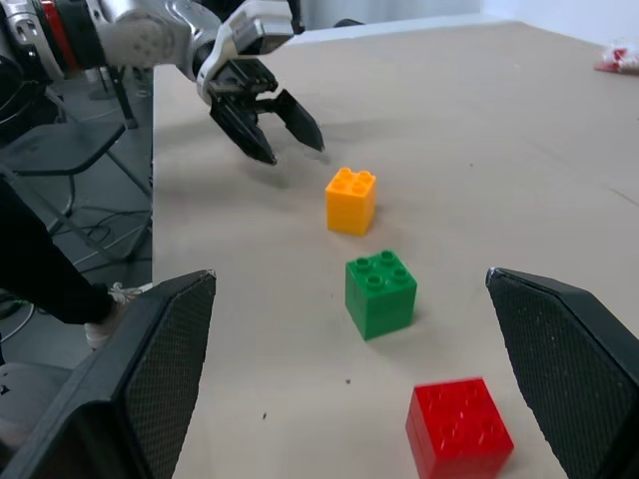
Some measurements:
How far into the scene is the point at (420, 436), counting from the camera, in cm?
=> 16.4 cm
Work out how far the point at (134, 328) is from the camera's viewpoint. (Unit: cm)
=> 6.6 cm
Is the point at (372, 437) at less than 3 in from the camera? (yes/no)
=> no
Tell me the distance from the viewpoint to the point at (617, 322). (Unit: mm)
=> 68 mm
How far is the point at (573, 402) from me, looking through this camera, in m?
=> 0.069 m
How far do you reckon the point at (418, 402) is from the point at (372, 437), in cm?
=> 3.4 cm
